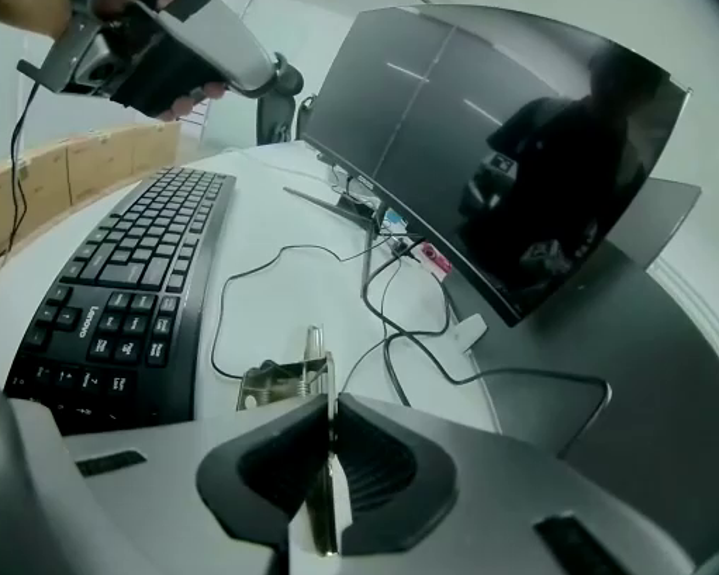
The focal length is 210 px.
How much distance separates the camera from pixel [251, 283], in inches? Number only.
8.2
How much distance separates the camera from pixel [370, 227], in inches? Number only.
17.6
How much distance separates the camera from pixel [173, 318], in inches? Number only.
4.6
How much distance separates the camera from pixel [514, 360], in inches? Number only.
9.5
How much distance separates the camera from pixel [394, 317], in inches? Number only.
11.9
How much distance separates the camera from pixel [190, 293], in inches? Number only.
5.4
